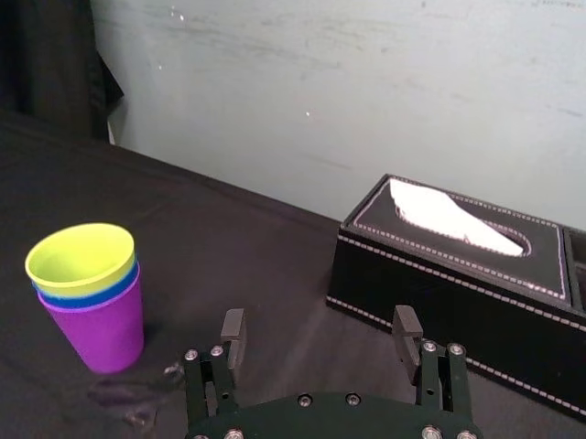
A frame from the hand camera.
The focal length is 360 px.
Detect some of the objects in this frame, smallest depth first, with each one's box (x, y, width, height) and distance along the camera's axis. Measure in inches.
- blue plastic cup: [33, 259, 106, 50]; 9.0 in
- purple plastic cup: [38, 268, 106, 105]; 9.8 in
- black leather tissue box: [327, 175, 259, 246]; 10.2 in
- yellow plastic cup: [25, 223, 110, 74]; 10.4 in
- white tissue: [390, 178, 133, 78]; 12.5 in
- black curtain: [0, 0, 122, 140]; 31.3 in

